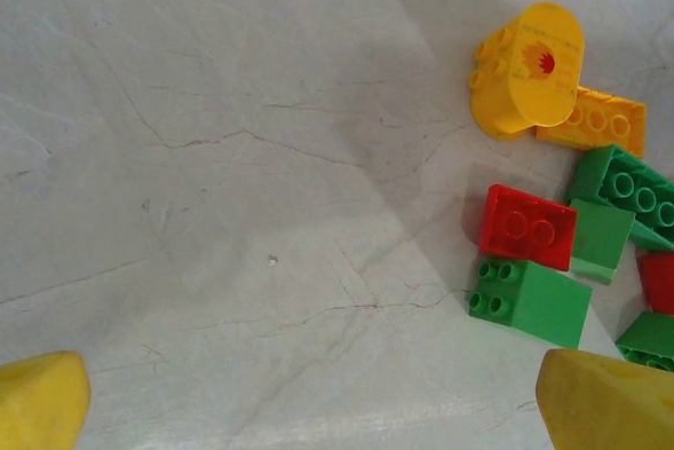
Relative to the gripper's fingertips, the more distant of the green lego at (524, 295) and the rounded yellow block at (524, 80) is the rounded yellow block.
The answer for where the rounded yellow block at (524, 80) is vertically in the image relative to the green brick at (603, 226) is up.
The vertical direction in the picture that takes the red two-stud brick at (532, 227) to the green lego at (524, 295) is down.
